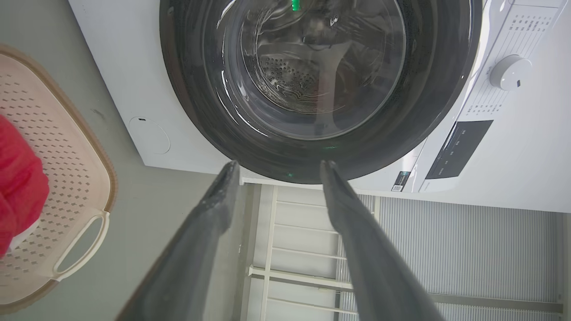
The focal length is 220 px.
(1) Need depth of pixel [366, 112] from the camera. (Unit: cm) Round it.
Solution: about 43cm
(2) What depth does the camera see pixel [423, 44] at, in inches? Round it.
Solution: about 13in
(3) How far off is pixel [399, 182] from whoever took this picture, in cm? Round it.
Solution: about 52cm
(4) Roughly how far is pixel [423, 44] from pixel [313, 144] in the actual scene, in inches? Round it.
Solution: about 10in
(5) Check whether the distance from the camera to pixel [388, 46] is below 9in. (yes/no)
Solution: no
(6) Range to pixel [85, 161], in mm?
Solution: about 364mm
